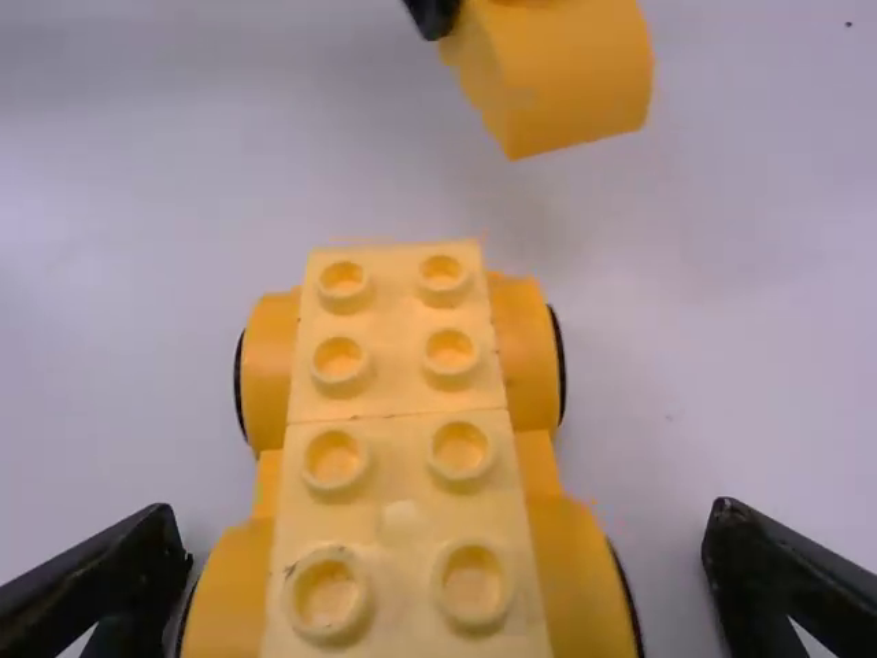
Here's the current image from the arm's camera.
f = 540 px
Query: In the OpenGL convention, where the camera looks down the negative z axis, which object has a z value nearer to zero, the yellow block seen at x=555, y=71 or the yellow build seen at x=415, y=528?
Result: The yellow build
Query: Which sits closer to the frame's right border: the yellow build seen at x=415, y=528 or the yellow block seen at x=555, y=71?
Result: The yellow block
Query: If I stand where the camera is, which way do I move my hand to go from the yellow block seen at x=555, y=71 to the yellow build seen at x=415, y=528, left or right?
Result: Left
Query: To make the yellow block seen at x=555, y=71 as far from the camera as the yellow build seen at x=415, y=528, which way would the yellow block seen at x=555, y=71 need to move, away from the camera or toward the camera?
Result: Toward the camera
